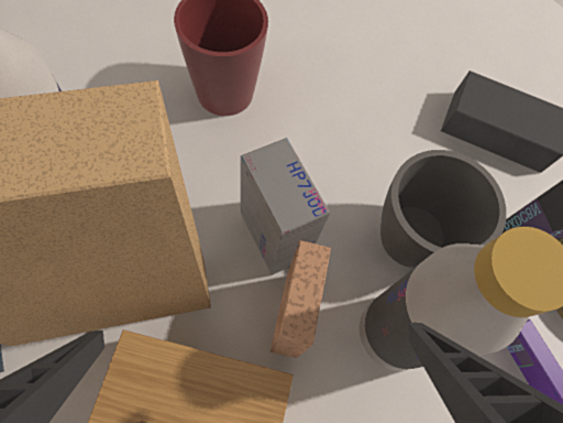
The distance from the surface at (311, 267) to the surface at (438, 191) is 12.3 cm.
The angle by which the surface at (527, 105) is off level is 0°.
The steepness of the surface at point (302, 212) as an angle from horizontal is 0°.
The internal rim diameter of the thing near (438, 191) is 6.0 cm.
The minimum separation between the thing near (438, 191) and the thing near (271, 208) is 4.1 cm.
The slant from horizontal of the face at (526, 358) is 90°.
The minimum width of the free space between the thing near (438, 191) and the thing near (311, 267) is 4.5 cm.
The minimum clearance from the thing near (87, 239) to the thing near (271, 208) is 3.6 cm.
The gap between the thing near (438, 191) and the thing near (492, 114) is 6.6 cm.
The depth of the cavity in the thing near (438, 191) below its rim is 5.6 cm.
